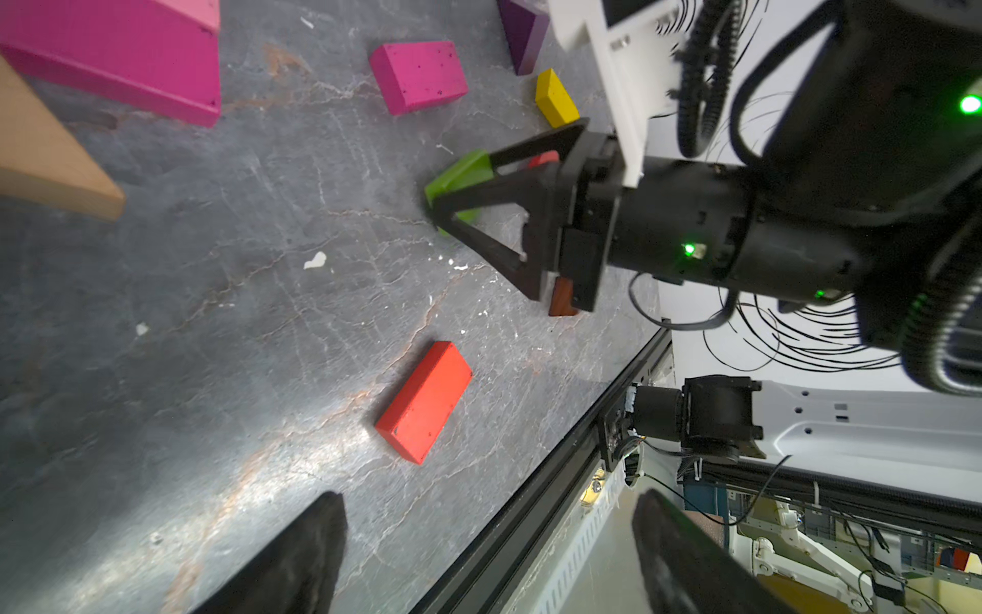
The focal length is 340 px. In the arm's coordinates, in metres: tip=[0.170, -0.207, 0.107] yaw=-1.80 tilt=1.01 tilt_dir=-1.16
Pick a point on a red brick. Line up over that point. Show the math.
Red brick: at (425, 400)
Going straight down, the gripper lands at: (315, 437)
Error right in the picture ≈ 0.052 m
Error up in the picture ≈ 0.009 m
Picture right, in the arm's axes = (cos(yaw), sin(yaw)) = (cos(-1.80), sin(-1.80)) = (-0.227, -0.974)
Picture up, in the arm's axes = (-sin(yaw), cos(yaw)) = (0.974, -0.227)
Move = error right * picture right + error up * picture up = 0.052 * (-0.227, -0.974) + 0.009 * (0.974, -0.227) = (-0.003, -0.053) m
Target = tip + move = (0.170, -0.207) + (-0.003, -0.053) = (0.167, -0.260) m
Distance to move = sqrt((-0.003)^2 + (-0.053)^2) = 0.053 m
Lined up to begin with (within 0.02 m)? 0.053 >= 0.02, so no
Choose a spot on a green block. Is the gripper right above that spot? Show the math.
Green block: at (461, 175)
Going straight down, the gripper lands at: (315, 437)
Error right in the picture ≈ 0.078 m
Error up in the picture ≈ 0.136 m
Picture right, in the arm's axes = (cos(yaw), sin(yaw)) = (cos(-1.80), sin(-1.80)) = (-0.227, -0.974)
Picture up, in the arm's axes = (-sin(yaw), cos(yaw)) = (0.974, -0.227)
Move = error right * picture right + error up * picture up = 0.078 * (-0.227, -0.974) + 0.136 * (0.974, -0.227) = (0.115, -0.107) m
Target = tip + move = (0.170, -0.207) + (0.115, -0.107) = (0.285, -0.314) m
Distance to move = sqrt(0.115^2 + (-0.107)^2) = 0.157 m
Lined up (within 0.02 m)? 0.157 >= 0.02, so no
